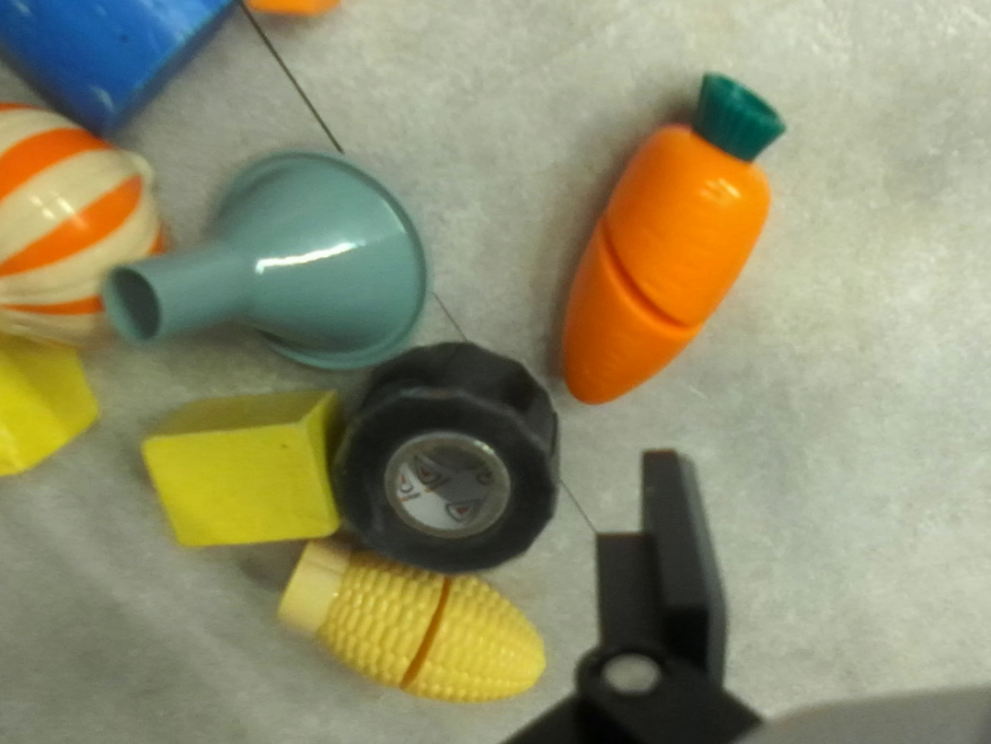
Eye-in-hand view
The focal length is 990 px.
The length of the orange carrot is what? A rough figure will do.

~80 millimeters.

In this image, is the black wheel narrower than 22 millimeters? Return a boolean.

False

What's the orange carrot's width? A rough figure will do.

~34 millimeters.

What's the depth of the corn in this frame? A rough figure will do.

~267 millimeters.

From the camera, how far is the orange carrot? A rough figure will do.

~215 millimeters.

